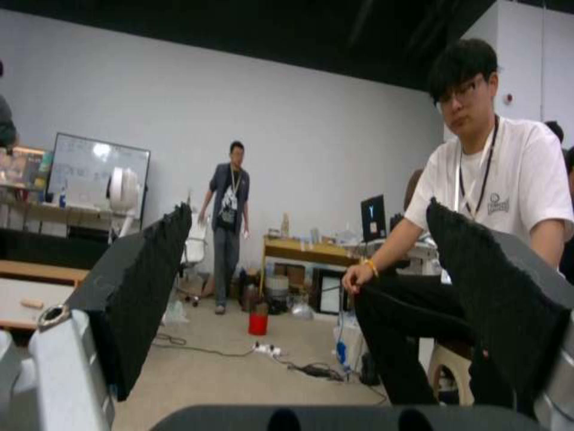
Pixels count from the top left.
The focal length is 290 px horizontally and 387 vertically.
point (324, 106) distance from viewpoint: 5.3 metres
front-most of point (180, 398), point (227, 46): Point (180, 398)
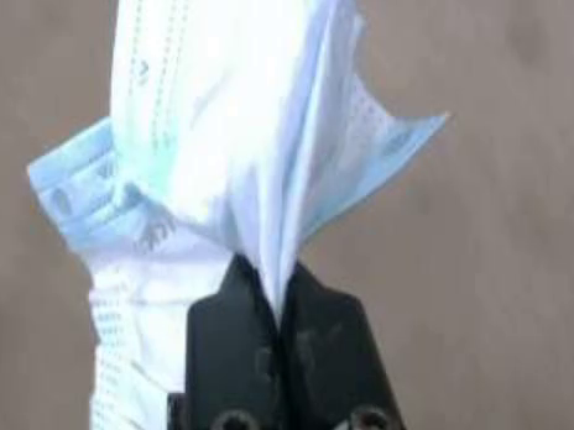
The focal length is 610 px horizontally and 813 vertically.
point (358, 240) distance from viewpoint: 0.7 metres
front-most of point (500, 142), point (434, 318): Point (434, 318)
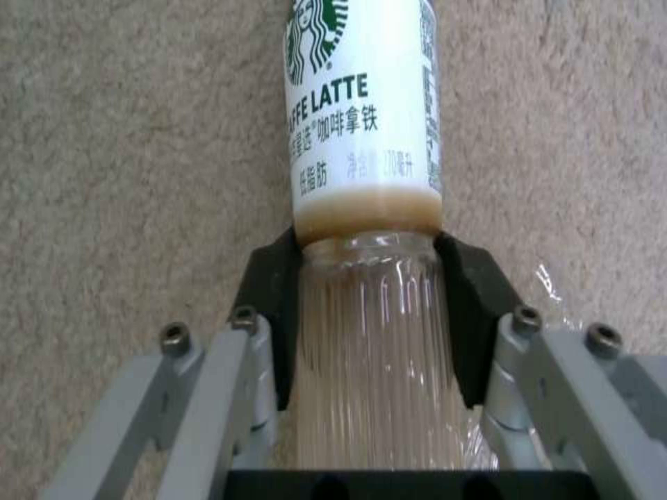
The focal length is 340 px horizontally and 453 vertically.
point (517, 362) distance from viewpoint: 0.1 metres
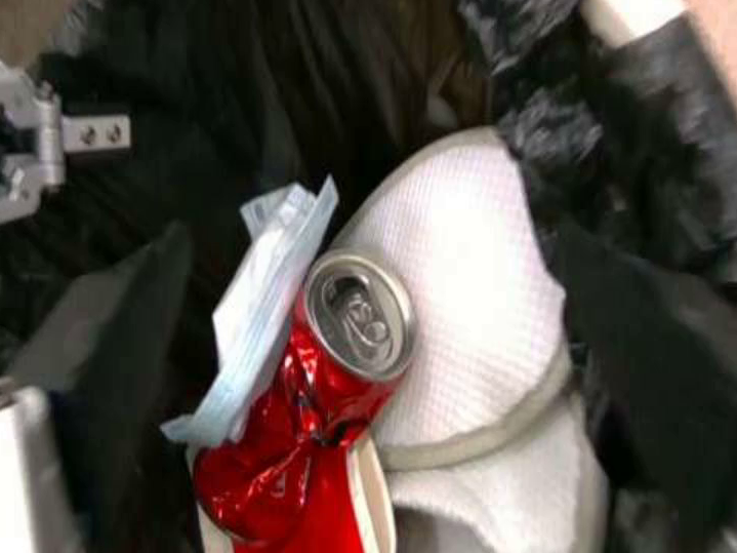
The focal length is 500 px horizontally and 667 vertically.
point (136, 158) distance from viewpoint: 0.2 metres
